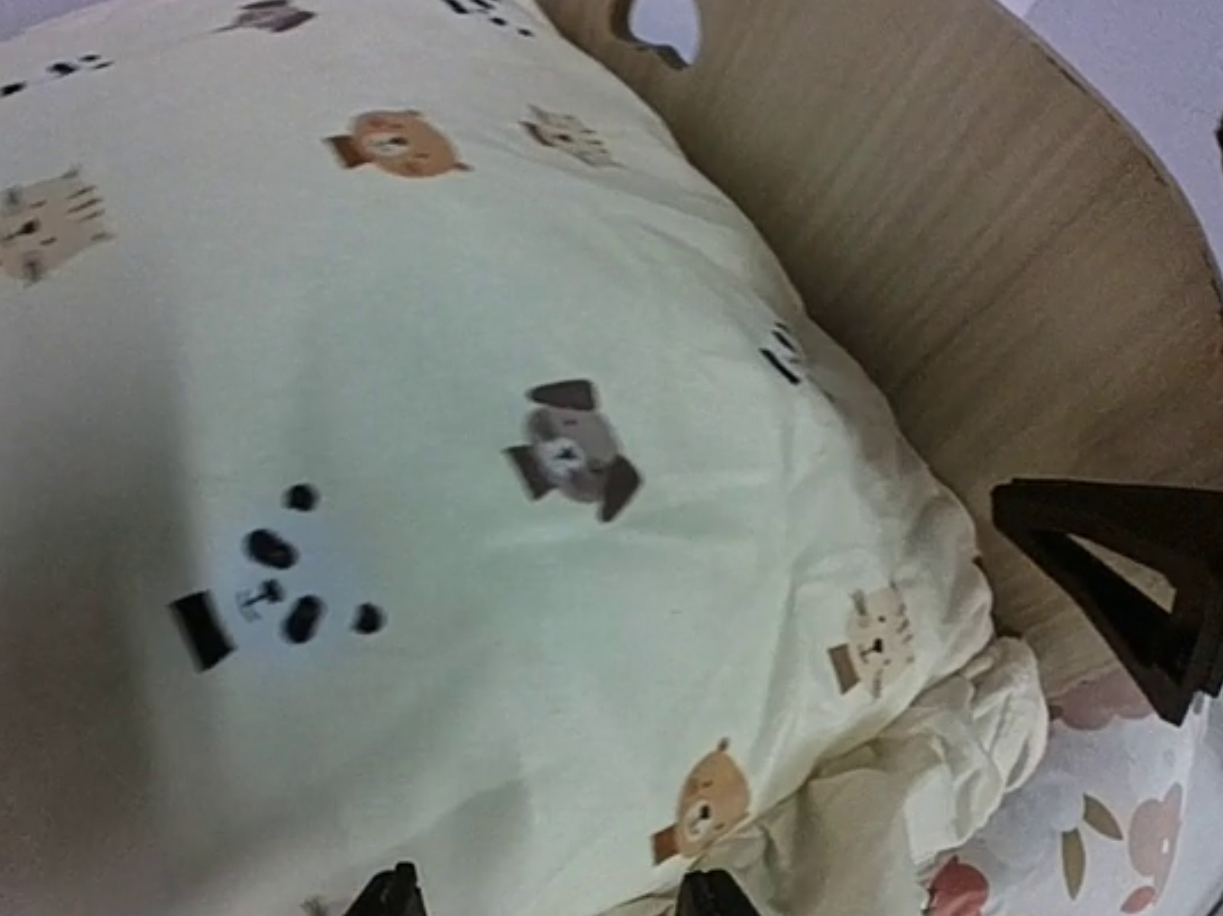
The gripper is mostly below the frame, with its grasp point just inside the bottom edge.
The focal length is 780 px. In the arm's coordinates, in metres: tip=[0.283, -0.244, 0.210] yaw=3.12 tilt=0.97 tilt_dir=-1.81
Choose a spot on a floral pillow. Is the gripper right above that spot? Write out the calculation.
Floral pillow: at (1098, 853)
Going straight down, the gripper lands at: (484, 906)
Offset right in the image ≈ 0.292 m
Offset up in the image ≈ -0.006 m, after correcting for the viewing angle (in raw pixels, the point is above the landing spot)
Image right, in the arm's axes = (cos(yaw), sin(yaw)) = (cos(3.12), sin(3.12)) = (-1.000, 0.022)
Image up, in the arm's axes = (-sin(yaw), cos(yaw)) = (-0.022, -1.000)
Move = offset right * image right + offset up * image up = 0.292 * (-1.000, 0.022) + (-0.006) * (-0.022, -1.000) = (-0.292, 0.012) m
Goal = tip + move = (0.283, -0.244) + (-0.292, 0.012) = (-0.009, -0.232) m
Distance to move = sqrt((-0.292)^2 + 0.012^2) = 0.292 m
Lined up (within 0.02 m)? 0.292 >= 0.02, so no
